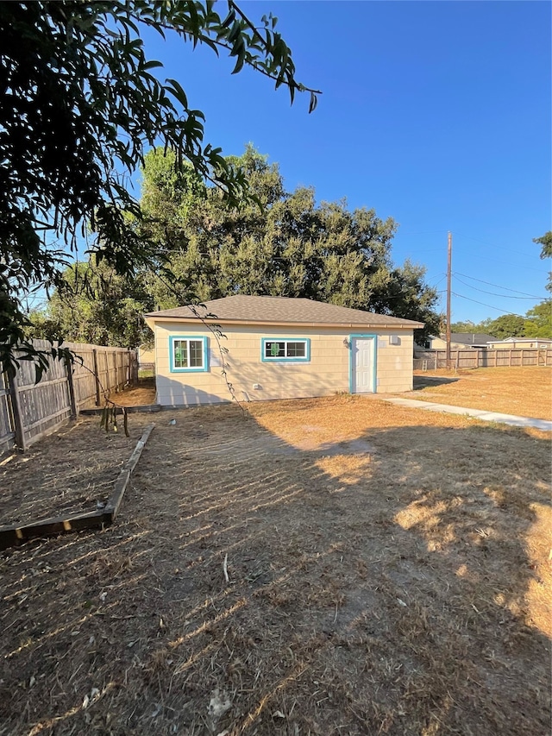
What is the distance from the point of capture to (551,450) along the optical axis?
516 cm

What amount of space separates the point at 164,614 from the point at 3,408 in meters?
4.24

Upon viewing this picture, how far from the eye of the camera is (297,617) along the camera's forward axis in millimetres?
1906

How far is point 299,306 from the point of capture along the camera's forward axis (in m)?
13.1

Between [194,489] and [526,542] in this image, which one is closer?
[526,542]

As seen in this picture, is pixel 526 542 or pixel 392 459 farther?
pixel 392 459

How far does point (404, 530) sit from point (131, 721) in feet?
7.43

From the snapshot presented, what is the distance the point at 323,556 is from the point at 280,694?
1101 millimetres

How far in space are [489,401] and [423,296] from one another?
45.9 feet

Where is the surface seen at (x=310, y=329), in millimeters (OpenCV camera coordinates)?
(1145, -1304, 11367)

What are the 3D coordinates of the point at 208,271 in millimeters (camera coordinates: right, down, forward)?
(-3734, -5327, 18656)

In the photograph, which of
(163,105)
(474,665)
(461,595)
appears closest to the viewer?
(163,105)

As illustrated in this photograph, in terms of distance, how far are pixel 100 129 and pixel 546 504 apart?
4583mm

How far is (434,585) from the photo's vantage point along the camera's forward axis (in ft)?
7.17

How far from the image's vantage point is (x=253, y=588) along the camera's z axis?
215 centimetres

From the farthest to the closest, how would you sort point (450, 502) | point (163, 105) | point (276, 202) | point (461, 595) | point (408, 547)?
1. point (276, 202)
2. point (450, 502)
3. point (408, 547)
4. point (461, 595)
5. point (163, 105)

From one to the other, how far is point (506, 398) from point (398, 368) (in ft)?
11.4

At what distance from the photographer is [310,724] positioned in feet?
4.34

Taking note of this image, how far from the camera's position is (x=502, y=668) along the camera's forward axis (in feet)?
5.19

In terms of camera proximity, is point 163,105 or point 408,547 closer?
point 163,105

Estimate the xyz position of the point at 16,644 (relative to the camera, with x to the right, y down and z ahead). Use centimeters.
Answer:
(-132, 140, 172)

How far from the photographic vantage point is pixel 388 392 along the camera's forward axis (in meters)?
12.5

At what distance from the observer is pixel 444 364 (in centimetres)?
2497
